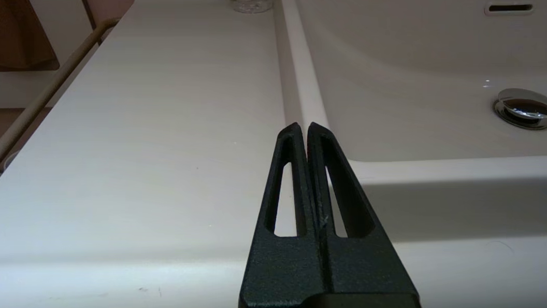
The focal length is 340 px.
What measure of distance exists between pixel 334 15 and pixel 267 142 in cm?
24.1

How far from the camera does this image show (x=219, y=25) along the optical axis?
0.462 metres

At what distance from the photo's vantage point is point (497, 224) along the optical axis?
0.645 ft

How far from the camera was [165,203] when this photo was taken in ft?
0.786

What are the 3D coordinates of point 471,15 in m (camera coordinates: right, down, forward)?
(0.264, -0.185, 0.438)

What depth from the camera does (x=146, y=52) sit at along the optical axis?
1.324 ft

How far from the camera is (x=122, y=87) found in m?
0.347

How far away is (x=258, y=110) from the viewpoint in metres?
0.321

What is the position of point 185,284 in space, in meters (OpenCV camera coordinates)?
(-0.052, 0.077, 0.196)

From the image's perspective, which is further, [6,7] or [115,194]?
[6,7]

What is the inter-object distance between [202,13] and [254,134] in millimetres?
287

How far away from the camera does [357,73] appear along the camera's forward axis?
0.438 m

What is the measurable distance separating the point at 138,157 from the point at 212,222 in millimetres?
93

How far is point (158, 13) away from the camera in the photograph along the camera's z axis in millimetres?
492

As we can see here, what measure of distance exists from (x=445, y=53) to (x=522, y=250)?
33.4 cm

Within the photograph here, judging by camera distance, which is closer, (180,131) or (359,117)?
(180,131)

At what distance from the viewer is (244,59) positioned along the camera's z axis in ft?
1.289

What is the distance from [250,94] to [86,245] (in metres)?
0.199

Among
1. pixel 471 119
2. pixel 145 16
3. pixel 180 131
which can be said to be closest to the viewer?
pixel 180 131

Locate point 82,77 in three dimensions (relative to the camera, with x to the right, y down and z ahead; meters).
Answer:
(-0.208, -0.083, 0.359)

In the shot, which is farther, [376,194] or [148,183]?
[148,183]

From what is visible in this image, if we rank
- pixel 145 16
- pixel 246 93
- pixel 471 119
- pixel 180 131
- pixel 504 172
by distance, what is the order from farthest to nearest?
1. pixel 145 16
2. pixel 471 119
3. pixel 246 93
4. pixel 180 131
5. pixel 504 172

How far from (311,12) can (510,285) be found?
0.362 metres
